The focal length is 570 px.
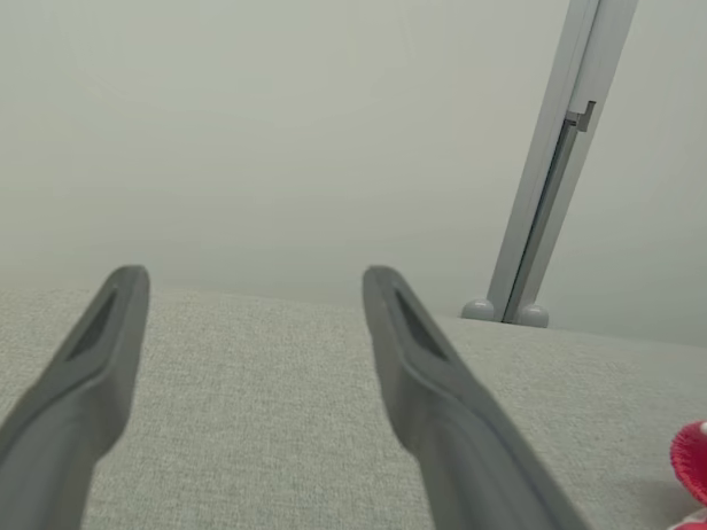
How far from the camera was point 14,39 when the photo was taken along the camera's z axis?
0.612 meters

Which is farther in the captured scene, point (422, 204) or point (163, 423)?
point (422, 204)

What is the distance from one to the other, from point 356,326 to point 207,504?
0.197 meters

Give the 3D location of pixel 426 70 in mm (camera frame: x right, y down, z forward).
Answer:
(82, -222, 649)

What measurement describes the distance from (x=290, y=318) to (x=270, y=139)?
0.325 metres

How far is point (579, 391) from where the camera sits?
38.4 centimetres

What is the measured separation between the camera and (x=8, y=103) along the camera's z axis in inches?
25.39

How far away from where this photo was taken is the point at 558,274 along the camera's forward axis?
0.774m

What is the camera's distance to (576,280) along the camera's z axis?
77.8 centimetres

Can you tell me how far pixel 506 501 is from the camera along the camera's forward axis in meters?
0.068

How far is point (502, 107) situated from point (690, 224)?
0.284 m

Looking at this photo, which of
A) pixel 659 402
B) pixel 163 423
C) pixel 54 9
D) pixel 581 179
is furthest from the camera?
pixel 581 179

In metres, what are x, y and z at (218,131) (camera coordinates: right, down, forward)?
(-0.163, -0.165, 0.670)

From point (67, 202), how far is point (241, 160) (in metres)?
0.245

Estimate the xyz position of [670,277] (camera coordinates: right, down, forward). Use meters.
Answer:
(0.401, 0.013, 0.778)

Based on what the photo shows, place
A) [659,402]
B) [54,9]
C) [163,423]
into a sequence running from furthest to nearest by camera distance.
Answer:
[54,9], [659,402], [163,423]

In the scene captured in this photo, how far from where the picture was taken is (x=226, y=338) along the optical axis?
1.250 feet

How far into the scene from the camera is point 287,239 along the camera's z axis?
2.413 ft

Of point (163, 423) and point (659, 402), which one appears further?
point (659, 402)

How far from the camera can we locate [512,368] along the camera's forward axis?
0.400 m

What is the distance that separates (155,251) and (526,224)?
480 mm

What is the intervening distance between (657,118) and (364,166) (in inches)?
13.14
